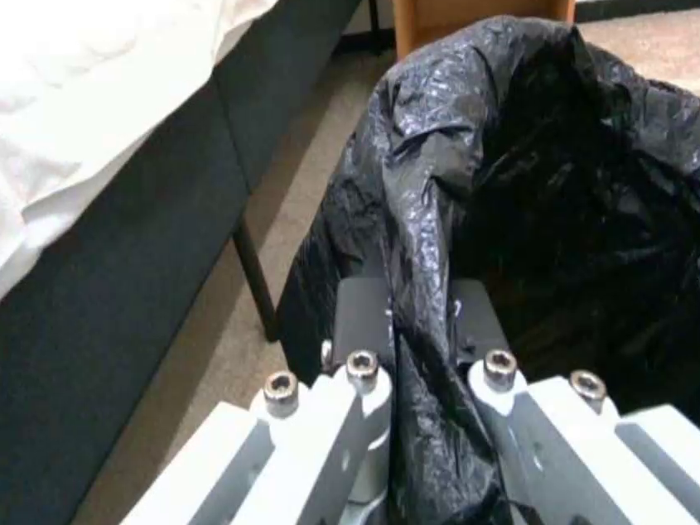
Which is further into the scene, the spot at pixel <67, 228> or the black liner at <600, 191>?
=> The spot at pixel <67, 228>.
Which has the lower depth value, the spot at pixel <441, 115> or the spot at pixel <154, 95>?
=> The spot at pixel <441, 115>.
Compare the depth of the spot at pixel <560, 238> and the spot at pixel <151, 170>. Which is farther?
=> The spot at pixel <151, 170>.
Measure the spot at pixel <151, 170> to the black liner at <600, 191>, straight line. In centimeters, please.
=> Approx. 33.1 cm.
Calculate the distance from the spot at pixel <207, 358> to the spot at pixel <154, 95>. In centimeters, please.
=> Approx. 38.1 cm.
